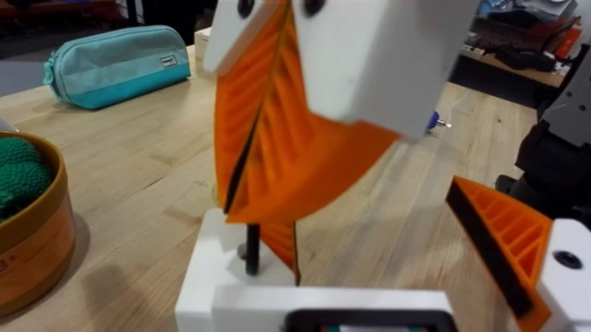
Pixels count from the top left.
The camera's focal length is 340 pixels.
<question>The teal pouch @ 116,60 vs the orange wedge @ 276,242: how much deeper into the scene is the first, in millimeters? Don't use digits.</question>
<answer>three hundred eighty-nine millimetres</answer>
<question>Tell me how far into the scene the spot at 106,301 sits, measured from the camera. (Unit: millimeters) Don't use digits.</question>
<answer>two hundred eighty-three millimetres</answer>
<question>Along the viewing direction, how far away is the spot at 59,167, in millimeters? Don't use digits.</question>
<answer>two hundred sixty-one millimetres</answer>
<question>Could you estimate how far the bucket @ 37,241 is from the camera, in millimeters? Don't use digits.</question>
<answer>two hundred forty-three millimetres</answer>
